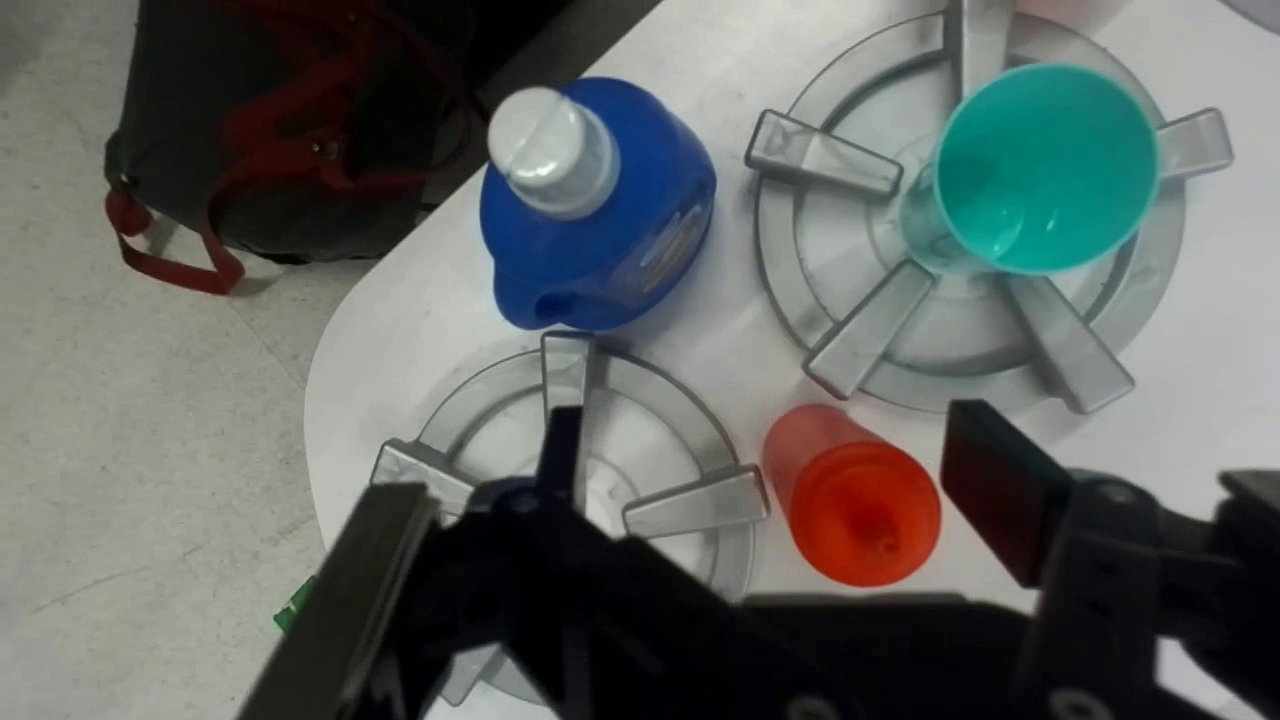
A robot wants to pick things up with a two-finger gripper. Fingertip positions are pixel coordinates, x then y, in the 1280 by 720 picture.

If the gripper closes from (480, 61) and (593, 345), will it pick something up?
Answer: Yes

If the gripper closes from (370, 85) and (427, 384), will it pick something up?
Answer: No

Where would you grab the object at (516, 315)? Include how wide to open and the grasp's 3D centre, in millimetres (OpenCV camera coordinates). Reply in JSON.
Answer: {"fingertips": [[538, 30], [609, 341]], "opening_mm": 74, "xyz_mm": [-15, -41, 170]}

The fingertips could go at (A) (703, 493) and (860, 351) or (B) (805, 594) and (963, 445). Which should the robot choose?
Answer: B

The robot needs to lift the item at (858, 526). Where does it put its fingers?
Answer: [[752, 529], [946, 442]]

